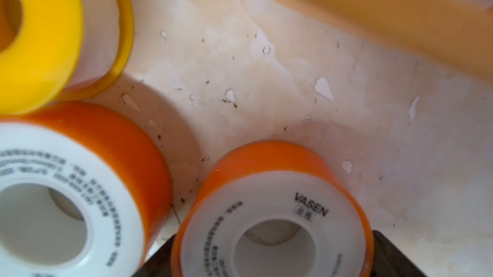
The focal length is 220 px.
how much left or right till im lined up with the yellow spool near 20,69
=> The lateral move that lines the hand up with the yellow spool near 20,69 is 7.4 centimeters to the left.
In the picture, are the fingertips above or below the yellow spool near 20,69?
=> In the picture, the fingertips are below the yellow spool near 20,69.
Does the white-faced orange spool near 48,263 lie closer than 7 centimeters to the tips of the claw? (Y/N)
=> N
